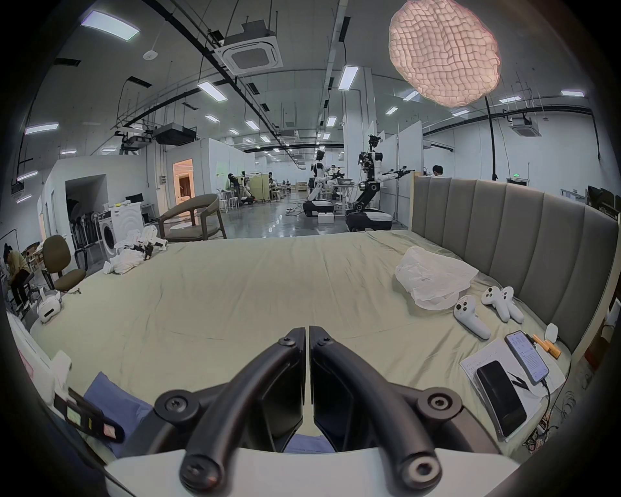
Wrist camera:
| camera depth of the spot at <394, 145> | 300 cm. |
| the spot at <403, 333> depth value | 34 cm. |
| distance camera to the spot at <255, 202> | 708 cm. |
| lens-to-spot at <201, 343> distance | 32 cm. |
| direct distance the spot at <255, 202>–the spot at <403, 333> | 746 cm. |
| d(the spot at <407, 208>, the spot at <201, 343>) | 331 cm. |
